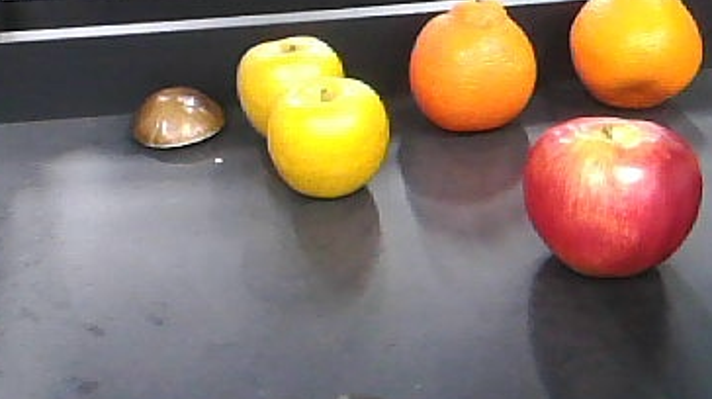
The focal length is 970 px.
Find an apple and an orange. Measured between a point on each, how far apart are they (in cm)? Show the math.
Apple: at (611, 184), depth: about 52.0 cm
Orange: at (636, 47), depth: about 70.1 cm
Gap in the image plane: about 13.0 cm
Depth gap = 70.1 - 52.0 = 18.1 cm
Straight-line distance = sqrt(gap in the image plane^2 + depth gap^2) = sqrt(13.0^2 + 18.1^2) = 22.3 cm
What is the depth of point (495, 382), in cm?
48.8
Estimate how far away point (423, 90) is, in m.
0.720
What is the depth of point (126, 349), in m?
0.528
